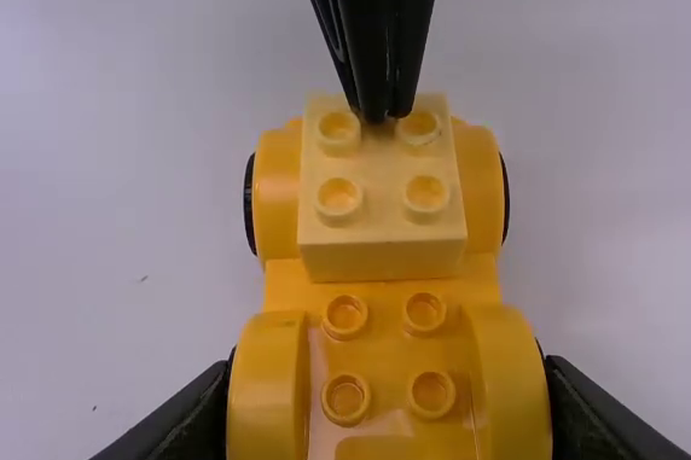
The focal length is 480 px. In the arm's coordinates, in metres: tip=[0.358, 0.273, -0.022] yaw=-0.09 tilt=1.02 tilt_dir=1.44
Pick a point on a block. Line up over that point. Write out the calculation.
Block: at (381, 260)
Where the gripper would land: (391, 386)
Offset right in the picture ≈ -0.002 m
Offset up in the picture ≈ 0.020 m
Picture right, in the arm's axes = (cos(yaw), sin(yaw)) = (cos(-0.09), sin(-0.09)) = (0.996, -0.090)
Picture up, in the arm's axes = (-sin(yaw), cos(yaw)) = (0.090, 0.996)
Move = offset right * picture right + offset up * picture up = -0.002 * (0.996, -0.090) + 0.020 * (0.090, 0.996) = (0.000, 0.020) m
Target = tip + move = (0.358, 0.273) + (0.000, 0.020) = (0.358, 0.293) m
Length of the move = sqrt(0.000^2 + 0.020^2) = 0.02000 m
Lined up before moving (within 0.02 m)? 0.02000 >= 0.02, so no
